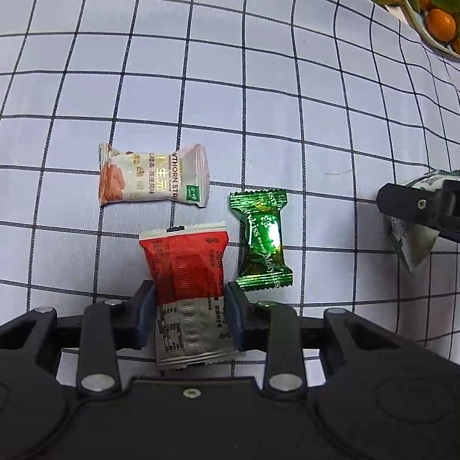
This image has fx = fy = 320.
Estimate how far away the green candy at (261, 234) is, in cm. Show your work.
Actual size: about 5.5 cm
Endpoints: (257, 191), (266, 288)
Apparent size = sqrt((266 - 257)^2 + (288 - 191)^2) = 97 px
Depth = focal length * actual size / apparent size = 320 * 5.5 / 97 = 18.1 cm
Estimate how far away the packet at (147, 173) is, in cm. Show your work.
Actual size: about 6.2 cm
Endpoints: (100, 173), (208, 175)
Apparent size = sqrt((208 - 100)^2 + (175 - 173)^2) = 108 px
Depth = focal length * actual size / apparent size = 320 * 6.2 / 108 = 18.4 cm
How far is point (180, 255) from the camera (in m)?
0.151
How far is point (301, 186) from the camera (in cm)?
19.7
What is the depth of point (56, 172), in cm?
18.0
